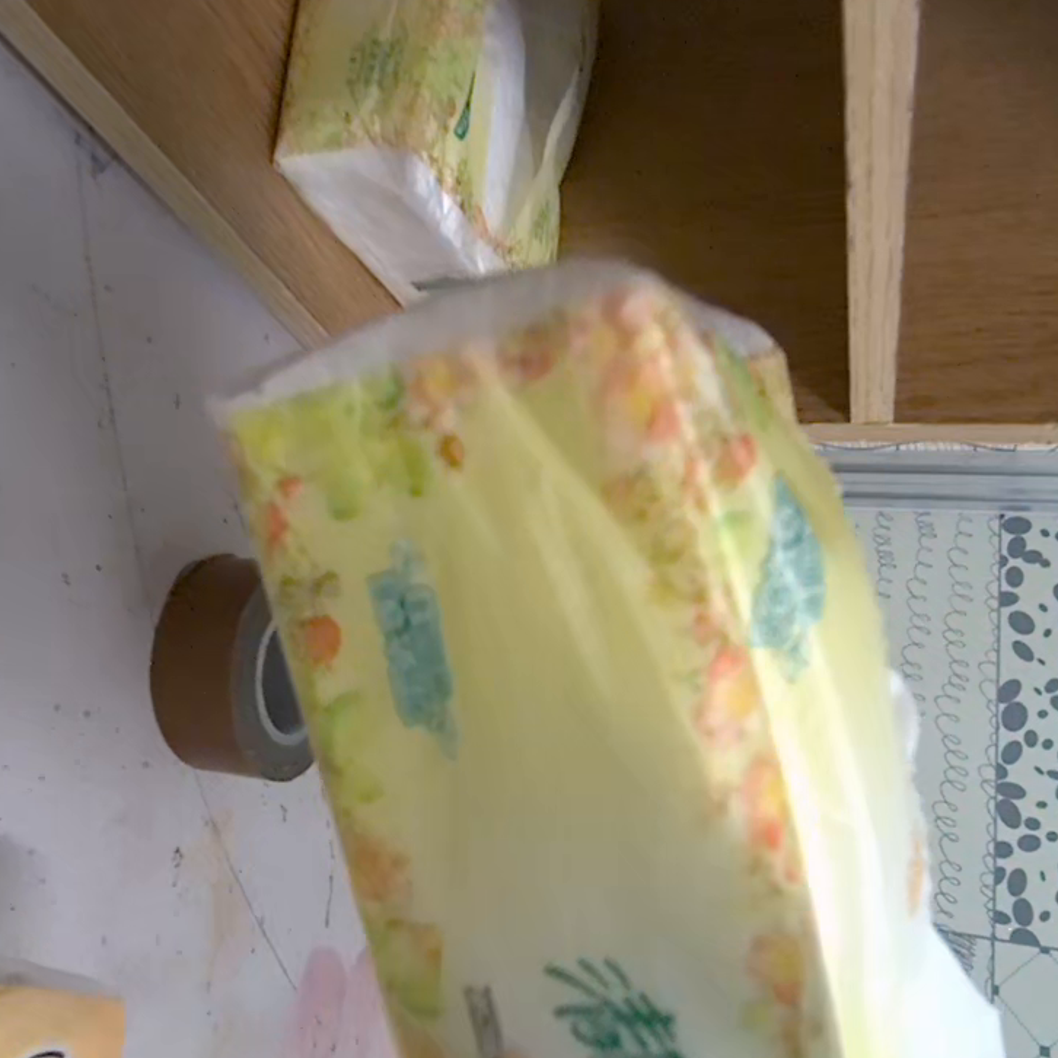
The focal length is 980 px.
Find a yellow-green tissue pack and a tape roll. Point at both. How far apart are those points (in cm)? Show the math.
Yellow-green tissue pack: at (445, 18), depth ≈ 23.6 cm
Tape roll: at (220, 679), depth ≈ 24.7 cm
Offset in the image plane ≈ 16.0 cm
Depth offset = 24.7 - 23.6 = 1.1 cm
Total distance = sqrt(offset in the image plane^2 + depth offset^2) = sqrt(16.0^2 + 1.1^2) = 16.0 cm
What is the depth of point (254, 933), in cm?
30.8
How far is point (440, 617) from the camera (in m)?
0.084
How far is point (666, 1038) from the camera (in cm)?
8.6
